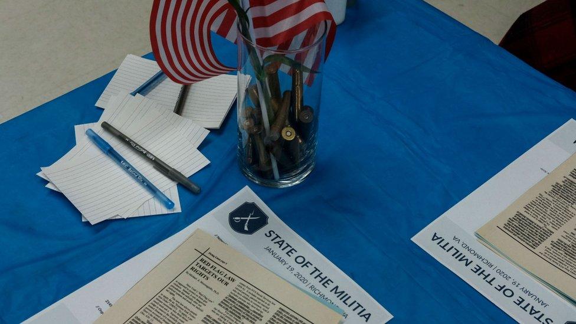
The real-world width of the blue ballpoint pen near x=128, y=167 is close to 0.8 cm.
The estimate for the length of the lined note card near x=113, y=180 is 14.8 cm.
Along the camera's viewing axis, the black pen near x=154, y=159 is 98.1 cm out.
